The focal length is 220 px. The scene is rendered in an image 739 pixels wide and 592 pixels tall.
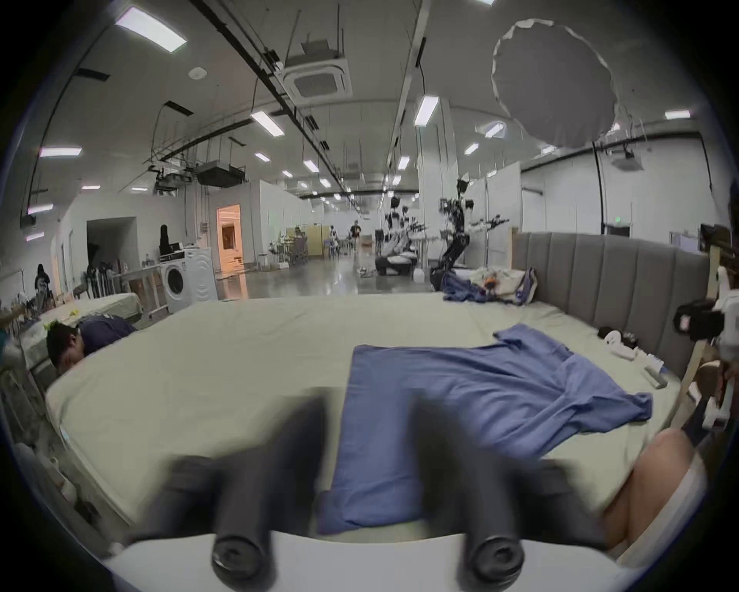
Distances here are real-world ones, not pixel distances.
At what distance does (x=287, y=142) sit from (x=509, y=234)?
7312mm

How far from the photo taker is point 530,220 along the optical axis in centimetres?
682.2

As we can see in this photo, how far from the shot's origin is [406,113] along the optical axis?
506.5 cm

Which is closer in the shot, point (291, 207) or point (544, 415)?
point (544, 415)

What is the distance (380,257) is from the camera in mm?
4318

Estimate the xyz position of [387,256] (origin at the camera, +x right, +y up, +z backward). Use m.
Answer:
(0.363, 0.806, -4.320)

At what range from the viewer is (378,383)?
0.44 m

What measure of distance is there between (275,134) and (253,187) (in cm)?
266.7

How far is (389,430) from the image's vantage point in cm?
31.0

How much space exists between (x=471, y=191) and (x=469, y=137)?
4.18 meters

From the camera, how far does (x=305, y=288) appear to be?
373.8 cm

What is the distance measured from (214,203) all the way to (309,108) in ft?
14.63

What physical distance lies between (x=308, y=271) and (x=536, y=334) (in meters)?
5.27

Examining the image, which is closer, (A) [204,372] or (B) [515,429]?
(B) [515,429]

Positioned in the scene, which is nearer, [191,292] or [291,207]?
[191,292]

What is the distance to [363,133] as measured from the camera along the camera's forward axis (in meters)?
6.04

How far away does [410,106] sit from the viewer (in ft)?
15.65

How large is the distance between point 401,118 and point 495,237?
464.4 centimetres

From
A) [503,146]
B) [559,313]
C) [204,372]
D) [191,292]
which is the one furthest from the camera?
[503,146]

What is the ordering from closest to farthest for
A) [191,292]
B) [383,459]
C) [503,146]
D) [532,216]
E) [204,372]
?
[383,459] → [204,372] → [191,292] → [503,146] → [532,216]

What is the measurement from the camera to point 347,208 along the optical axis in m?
7.37

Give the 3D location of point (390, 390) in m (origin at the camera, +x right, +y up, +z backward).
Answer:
(0.042, -0.188, -0.414)

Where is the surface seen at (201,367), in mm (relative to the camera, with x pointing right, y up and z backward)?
(-465, -194, -467)
